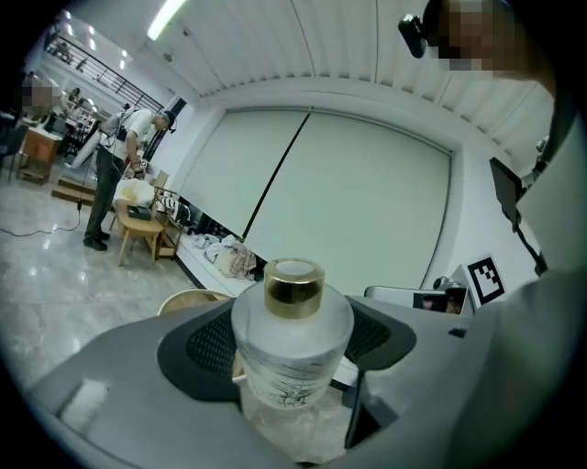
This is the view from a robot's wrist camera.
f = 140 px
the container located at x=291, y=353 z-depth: 0.064 metres
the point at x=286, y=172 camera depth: 1.459 metres
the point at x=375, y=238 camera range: 1.104 metres
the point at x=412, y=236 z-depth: 0.999 metres
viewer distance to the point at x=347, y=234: 1.186 metres
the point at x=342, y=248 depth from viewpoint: 1.182 metres
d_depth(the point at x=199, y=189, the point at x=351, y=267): 0.758 metres
